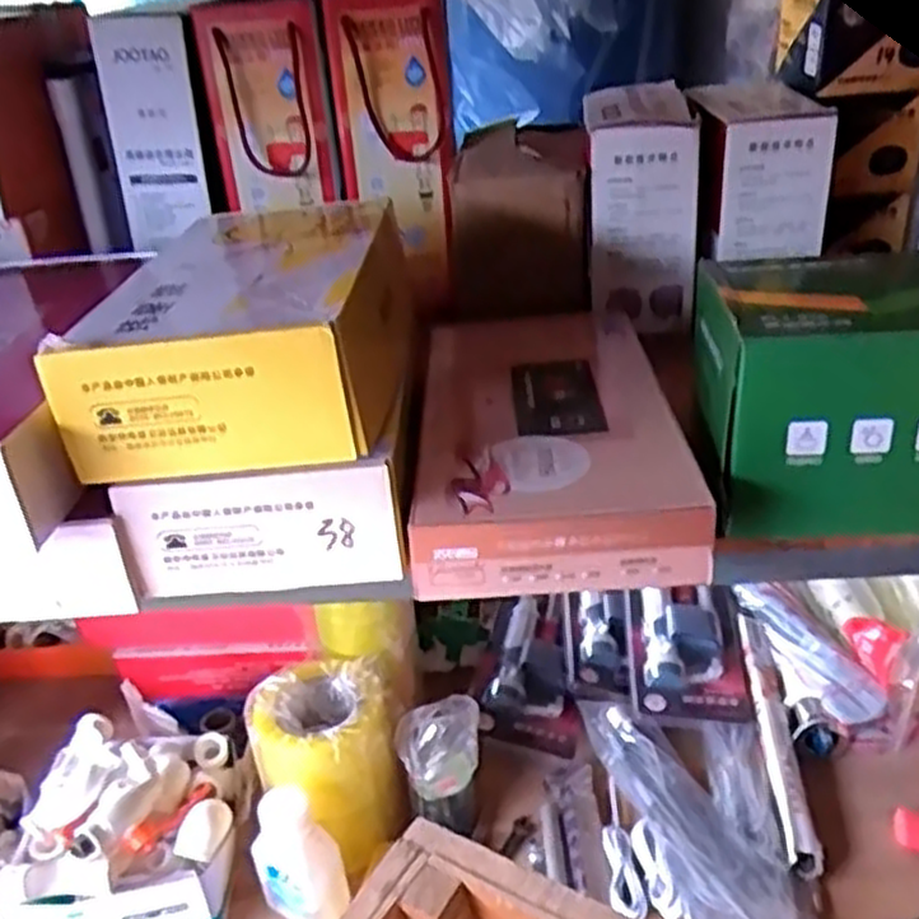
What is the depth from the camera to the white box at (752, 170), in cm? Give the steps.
Edges: (761, 80), (761, 260)
Real size across the view ≈ 17.9 cm
Size in pixels = 260 - 80 = 180 px
Focal length ≈ 900 px
Distance = focal length · real size / size in pixels = 900 · 17.9 / 180 = 89.5 cm
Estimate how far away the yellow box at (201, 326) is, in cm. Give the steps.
Edges: (35, 354), (410, 354)
Real size across the view ≈ 25.6 cm
Size in pixels = 410 - 35 = 375 px
Distance = focal length · real size / size in pixels = 900 · 25.6 / 375 = 61.4 cm
